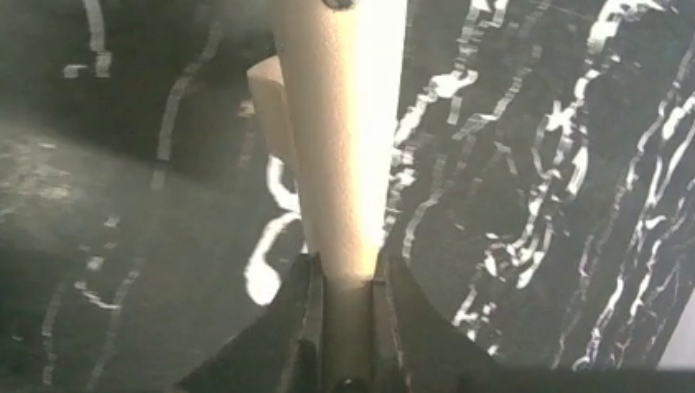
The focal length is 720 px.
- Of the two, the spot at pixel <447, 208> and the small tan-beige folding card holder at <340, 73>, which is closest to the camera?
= small tan-beige folding card holder at <340, 73>
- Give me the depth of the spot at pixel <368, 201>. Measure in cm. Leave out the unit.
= 12.4
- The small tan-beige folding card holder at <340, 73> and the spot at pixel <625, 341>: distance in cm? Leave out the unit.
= 41.6
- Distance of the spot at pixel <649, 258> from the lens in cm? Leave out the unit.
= 45.1
